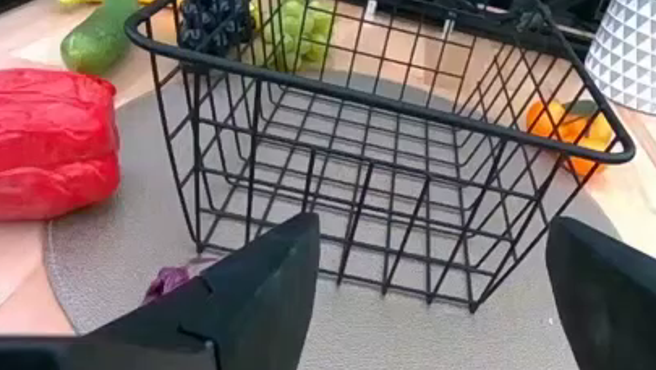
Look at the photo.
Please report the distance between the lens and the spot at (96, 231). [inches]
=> 12.6
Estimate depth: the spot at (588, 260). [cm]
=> 8.3
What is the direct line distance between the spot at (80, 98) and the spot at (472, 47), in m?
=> 0.463
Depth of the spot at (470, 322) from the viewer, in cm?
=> 31.0
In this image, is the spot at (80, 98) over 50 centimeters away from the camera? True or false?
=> false
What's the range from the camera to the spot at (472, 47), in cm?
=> 62.0
